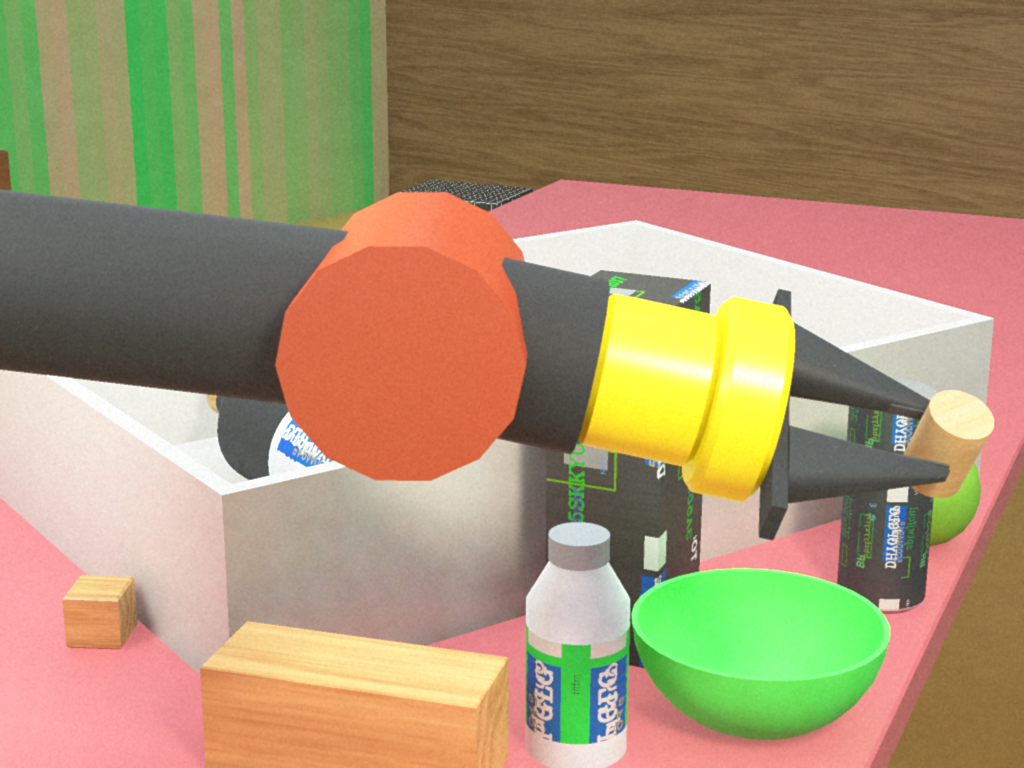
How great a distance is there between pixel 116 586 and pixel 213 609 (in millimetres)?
95

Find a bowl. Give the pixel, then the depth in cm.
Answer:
(759, 644), 93.1 cm

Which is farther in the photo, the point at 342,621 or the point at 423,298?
the point at 342,621

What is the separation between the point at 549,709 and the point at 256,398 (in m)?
0.265

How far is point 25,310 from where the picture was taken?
61.8cm

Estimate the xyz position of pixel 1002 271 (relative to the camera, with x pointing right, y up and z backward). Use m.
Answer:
(0.534, 0.122, -1.828)

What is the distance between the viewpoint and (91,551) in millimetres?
1042

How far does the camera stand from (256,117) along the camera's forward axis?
4.944 m

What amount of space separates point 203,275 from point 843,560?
52.4 cm

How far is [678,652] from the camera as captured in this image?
3.004 feet

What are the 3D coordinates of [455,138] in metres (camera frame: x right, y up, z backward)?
(-0.174, 0.756, -5.171)

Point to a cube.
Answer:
(100, 612)

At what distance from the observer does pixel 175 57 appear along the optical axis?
15.361 feet

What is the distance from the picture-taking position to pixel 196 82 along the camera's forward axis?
4.754 metres

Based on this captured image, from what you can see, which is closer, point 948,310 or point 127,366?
point 127,366

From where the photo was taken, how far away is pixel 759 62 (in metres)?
4.386

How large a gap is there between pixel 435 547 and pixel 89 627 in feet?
0.663

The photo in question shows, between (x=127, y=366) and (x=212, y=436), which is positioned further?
(x=212, y=436)

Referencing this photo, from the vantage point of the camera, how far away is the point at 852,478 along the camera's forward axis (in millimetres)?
627
